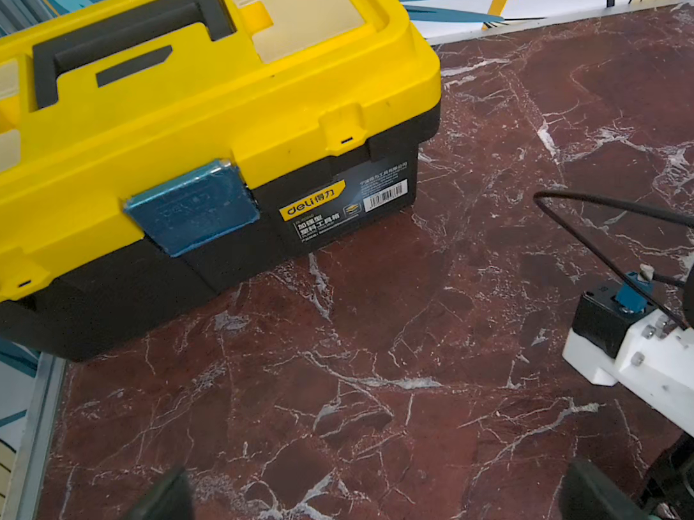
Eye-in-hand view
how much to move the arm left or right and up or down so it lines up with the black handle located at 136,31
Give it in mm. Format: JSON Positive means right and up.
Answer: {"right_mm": -162, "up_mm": 74}
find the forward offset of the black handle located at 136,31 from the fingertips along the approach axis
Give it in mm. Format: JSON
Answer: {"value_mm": 253}
